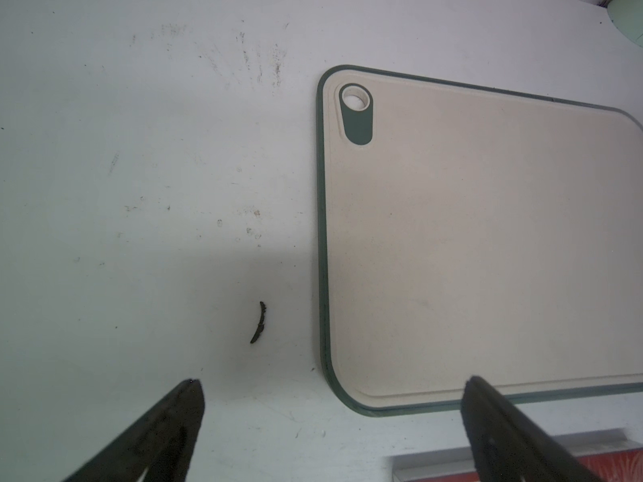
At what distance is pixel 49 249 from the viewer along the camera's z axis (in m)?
0.182

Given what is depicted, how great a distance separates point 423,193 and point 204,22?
0.257 meters

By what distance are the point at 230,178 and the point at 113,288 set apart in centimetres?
10.2

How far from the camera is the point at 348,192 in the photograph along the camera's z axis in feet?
0.727

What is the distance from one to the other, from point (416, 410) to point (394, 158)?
187mm

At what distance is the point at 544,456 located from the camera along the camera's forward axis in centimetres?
5.9

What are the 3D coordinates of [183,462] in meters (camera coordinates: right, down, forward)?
(-0.042, 0.064, 0.086)

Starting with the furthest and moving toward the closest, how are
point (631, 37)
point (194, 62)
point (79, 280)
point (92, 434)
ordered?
point (631, 37) → point (194, 62) → point (79, 280) → point (92, 434)

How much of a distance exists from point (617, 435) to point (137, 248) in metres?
0.372

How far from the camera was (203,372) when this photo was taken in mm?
172

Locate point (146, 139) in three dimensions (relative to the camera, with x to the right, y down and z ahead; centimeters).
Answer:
(-13.5, -7.3, 21.5)

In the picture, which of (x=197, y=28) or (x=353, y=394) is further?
(x=197, y=28)

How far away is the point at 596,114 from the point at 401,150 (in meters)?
0.270

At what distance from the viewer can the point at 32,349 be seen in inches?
6.48

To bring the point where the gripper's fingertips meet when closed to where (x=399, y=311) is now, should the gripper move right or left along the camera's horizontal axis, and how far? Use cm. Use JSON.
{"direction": "right", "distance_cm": 5.3}

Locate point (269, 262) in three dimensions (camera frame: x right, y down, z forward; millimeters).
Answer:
(-37, 14, 198)

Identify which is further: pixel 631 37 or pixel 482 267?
pixel 631 37

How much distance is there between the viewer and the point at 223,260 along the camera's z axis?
0.637 feet

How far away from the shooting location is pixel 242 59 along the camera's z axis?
0.254m

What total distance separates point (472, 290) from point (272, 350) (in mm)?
159

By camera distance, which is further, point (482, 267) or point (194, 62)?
point (194, 62)

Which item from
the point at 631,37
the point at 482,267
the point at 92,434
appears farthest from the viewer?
the point at 631,37

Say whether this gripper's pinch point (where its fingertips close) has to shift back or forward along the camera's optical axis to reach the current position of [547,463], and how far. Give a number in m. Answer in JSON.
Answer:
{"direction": "back", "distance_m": 0.037}

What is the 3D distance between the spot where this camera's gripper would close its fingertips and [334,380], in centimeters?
9.0

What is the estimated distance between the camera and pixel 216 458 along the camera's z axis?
160mm

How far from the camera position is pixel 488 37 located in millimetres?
322

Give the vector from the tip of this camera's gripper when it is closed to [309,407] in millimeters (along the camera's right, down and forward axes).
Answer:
(-12, 50, 78)
